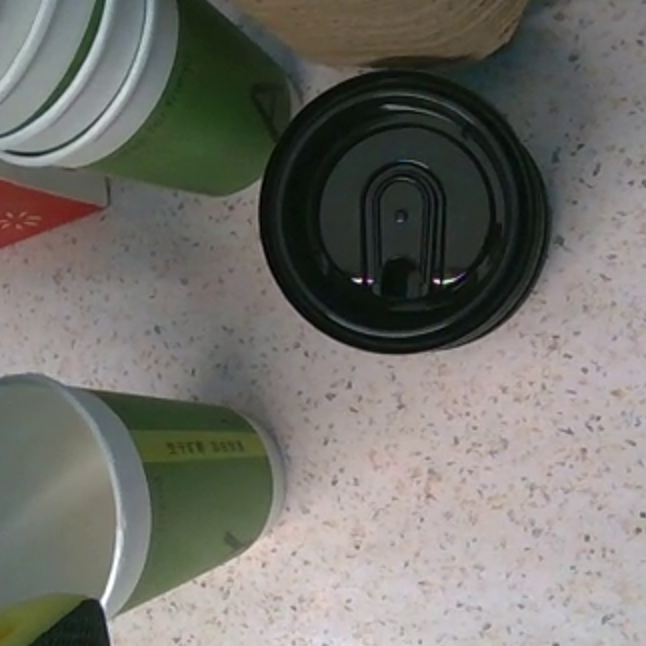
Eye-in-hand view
**If the black lid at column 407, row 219 got shoved away from the paper cup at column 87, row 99, would it move to the right from the camera's view?**
yes

**Is the list [the black lid, the paper cup] already sorted by image x from largest to smallest, with x growing rightward?**
yes

**Viewing this photo on a small screen that starts at the top and scrolls down, which of the paper cup or the black lid comes into view last?**
the black lid

